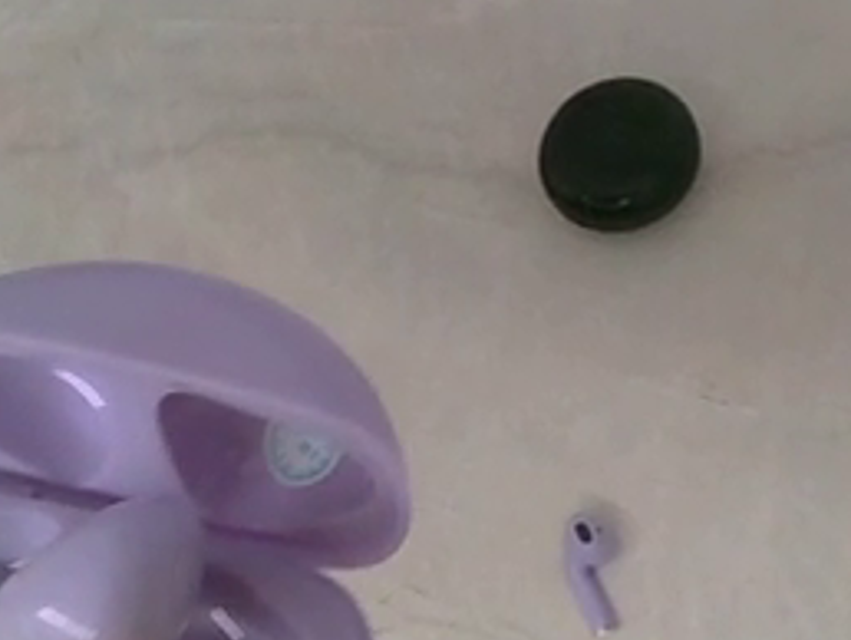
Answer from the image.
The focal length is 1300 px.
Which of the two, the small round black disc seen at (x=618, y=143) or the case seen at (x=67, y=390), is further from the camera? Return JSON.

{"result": "small round black disc"}

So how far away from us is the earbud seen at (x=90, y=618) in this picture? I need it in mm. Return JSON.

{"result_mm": 92}

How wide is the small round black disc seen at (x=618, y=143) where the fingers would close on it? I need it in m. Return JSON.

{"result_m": 0.049}

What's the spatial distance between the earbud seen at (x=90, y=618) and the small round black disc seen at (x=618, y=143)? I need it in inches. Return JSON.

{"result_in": 12.3}

